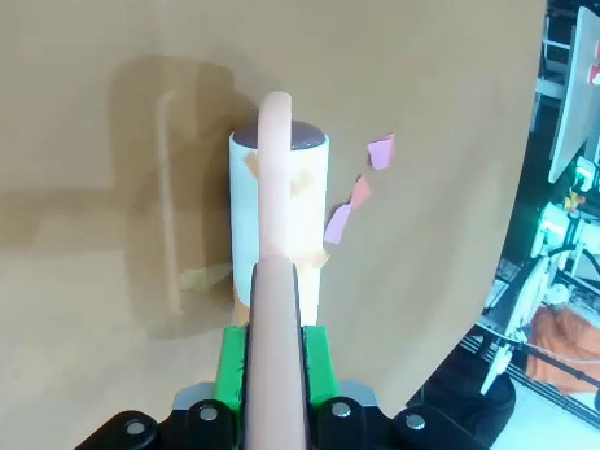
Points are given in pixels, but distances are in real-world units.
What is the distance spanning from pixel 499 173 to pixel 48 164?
559 millimetres

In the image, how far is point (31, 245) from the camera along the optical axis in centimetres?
15.0

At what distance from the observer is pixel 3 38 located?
4.66 inches

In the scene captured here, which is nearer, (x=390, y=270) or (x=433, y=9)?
(x=433, y=9)

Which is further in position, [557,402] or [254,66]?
[557,402]

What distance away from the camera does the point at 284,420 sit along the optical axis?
108 mm

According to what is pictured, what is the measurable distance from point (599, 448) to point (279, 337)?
12.707ft

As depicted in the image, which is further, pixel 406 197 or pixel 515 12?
pixel 515 12

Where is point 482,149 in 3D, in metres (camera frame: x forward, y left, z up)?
(0.495, -0.205, 0.084)

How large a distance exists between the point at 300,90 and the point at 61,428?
0.664 feet

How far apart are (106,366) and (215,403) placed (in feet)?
0.36

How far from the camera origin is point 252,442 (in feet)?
0.34

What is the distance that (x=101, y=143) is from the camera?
16.0 centimetres

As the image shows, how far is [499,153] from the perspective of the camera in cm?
55.6

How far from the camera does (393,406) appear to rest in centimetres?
56.2

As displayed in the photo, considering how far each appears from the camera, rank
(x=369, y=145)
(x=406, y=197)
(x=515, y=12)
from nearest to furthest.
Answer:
(x=369, y=145), (x=406, y=197), (x=515, y=12)

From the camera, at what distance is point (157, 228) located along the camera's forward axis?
0.19 metres

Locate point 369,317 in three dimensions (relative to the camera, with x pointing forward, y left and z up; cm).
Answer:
(39.9, -6.1, -7.9)

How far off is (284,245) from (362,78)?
14.6cm

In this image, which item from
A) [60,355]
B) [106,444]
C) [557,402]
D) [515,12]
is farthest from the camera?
[557,402]

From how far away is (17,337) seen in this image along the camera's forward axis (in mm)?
155

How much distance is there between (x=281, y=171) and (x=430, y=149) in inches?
9.81

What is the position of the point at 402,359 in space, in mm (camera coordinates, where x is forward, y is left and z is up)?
(522, -120, -155)
